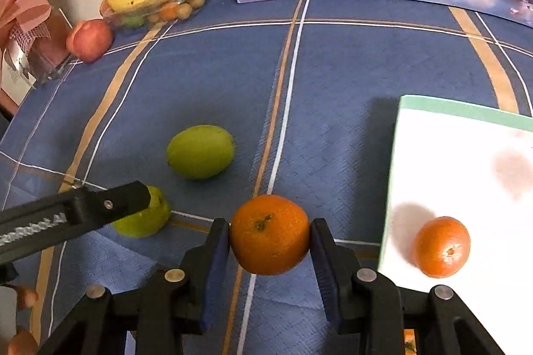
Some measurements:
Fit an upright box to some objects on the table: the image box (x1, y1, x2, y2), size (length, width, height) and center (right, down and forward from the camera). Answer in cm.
1. green lime: [167, 125, 234, 180]; [4.5, 3.2, 3.1]; [-4.5, -1.4, 18.8] cm

